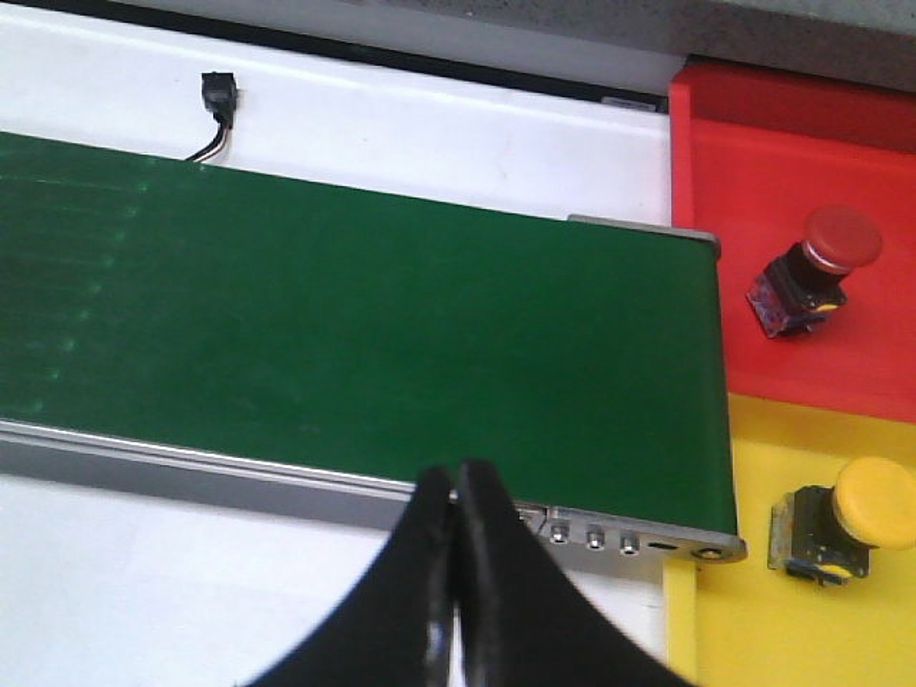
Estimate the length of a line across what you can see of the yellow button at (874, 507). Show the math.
True size ~ 3.7 cm
Opposite edges: (874, 457), (874, 547)
Size in the image = 547 - 457 = 90 px
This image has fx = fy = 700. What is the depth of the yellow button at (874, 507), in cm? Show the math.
Distance = focal length * true size / size in the image = 700 * 3.7 / 90 = 28.8 cm
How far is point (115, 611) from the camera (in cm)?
31.1
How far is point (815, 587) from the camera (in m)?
0.34
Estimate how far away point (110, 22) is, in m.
0.51
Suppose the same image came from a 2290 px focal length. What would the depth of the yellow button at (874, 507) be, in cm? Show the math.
Distance = focal length * true size / size in the image = 2290 * 3.7 / 90 = 94.1 cm
